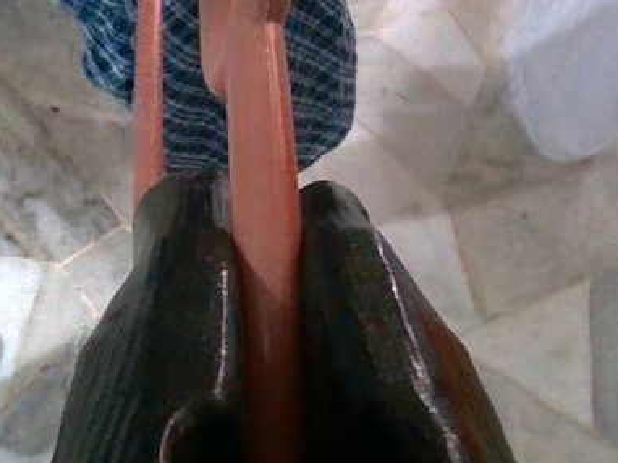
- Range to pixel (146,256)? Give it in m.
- It's about 0.069 meters away.
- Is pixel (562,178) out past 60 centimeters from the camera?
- Yes
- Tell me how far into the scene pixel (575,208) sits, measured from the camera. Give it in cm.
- I'd estimate 86.0 centimeters.
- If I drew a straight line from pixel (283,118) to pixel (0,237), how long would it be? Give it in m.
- Somewhere around 0.739 meters.
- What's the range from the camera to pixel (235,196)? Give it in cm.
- Roughly 7.7 centimeters from the viewpoint.
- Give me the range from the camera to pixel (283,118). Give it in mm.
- The camera is 86 millimeters from pixel (283,118).
